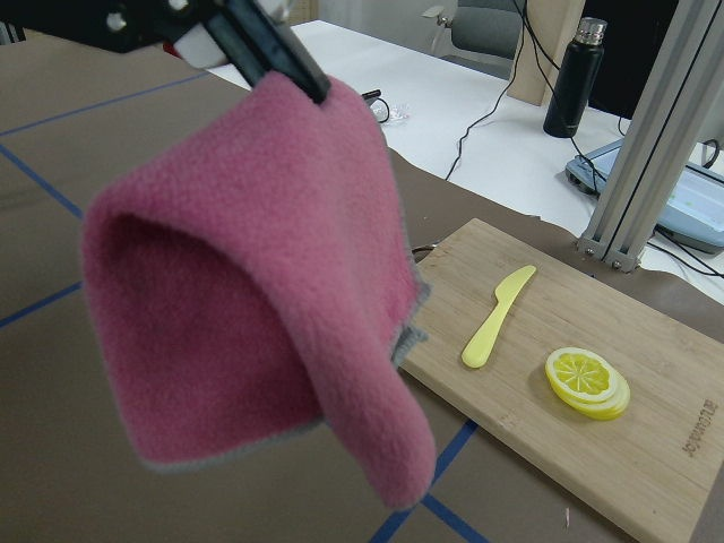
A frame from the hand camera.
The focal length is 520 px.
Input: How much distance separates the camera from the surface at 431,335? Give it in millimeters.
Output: about 501 millimeters
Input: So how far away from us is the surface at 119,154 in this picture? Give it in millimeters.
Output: about 763 millimeters
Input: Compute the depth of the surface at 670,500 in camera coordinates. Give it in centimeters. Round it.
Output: about 39 centimeters
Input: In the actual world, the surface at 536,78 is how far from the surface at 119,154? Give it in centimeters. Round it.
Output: about 91 centimeters
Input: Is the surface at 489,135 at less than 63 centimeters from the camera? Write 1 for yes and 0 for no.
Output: 0
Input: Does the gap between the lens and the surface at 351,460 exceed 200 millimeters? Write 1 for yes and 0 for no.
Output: 1
